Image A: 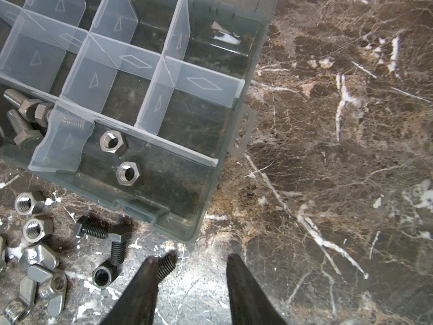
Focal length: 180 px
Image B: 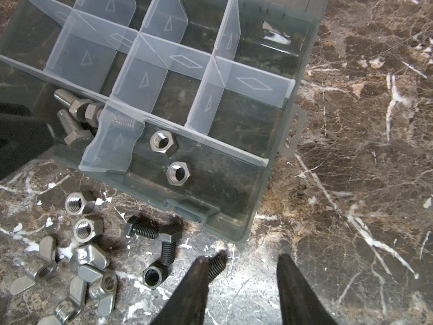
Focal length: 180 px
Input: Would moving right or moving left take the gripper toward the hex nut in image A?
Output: Left.
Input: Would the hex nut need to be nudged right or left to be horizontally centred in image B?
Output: Right.
